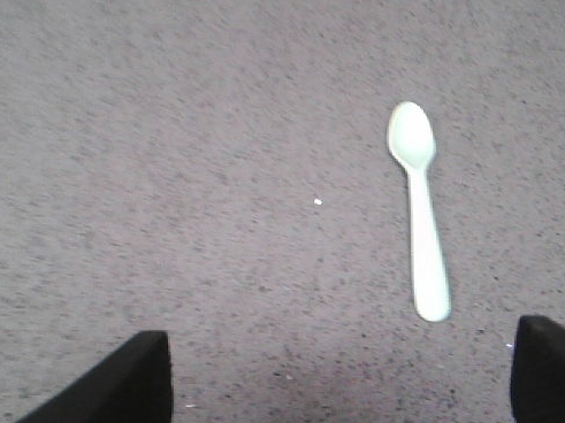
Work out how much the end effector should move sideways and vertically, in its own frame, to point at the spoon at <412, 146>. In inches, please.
right by 2.1, then down by 1.1
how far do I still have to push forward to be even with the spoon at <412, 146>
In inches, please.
11.0
